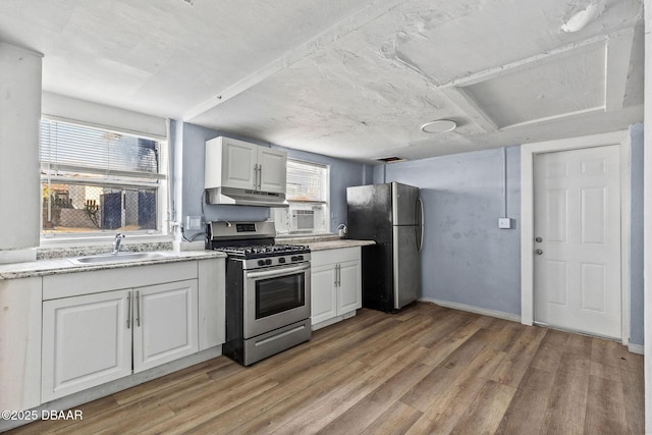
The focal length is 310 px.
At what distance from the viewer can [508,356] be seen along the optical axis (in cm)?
278

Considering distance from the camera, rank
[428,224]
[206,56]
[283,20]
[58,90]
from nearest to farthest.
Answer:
[283,20] → [206,56] → [58,90] → [428,224]

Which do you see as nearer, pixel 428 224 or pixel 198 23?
pixel 198 23

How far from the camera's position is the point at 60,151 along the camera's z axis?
2.51 meters

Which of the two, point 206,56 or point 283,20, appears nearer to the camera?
point 283,20

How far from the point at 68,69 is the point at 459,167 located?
4177 mm

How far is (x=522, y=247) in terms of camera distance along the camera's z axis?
3.67 m

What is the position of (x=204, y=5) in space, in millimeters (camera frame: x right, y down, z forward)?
(-567, -987, 1446)

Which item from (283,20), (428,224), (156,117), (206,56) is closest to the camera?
(283,20)

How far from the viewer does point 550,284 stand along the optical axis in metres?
3.59

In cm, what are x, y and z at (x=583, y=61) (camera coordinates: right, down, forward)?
(152, -92, 184)

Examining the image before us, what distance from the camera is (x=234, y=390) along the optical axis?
7.18 feet

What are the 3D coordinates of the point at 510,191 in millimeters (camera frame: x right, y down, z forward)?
(2272, -325, 3816)

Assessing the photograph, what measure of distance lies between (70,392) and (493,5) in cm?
313

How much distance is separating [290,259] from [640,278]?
323 cm

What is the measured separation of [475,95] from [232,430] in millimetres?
2799

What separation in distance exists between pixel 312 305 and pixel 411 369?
116 cm

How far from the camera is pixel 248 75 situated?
7.06 feet

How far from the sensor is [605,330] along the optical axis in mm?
3250

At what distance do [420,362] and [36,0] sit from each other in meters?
3.31

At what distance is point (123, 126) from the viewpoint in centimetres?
278

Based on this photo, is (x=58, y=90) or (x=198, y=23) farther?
(x=58, y=90)

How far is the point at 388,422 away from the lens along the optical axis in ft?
6.13
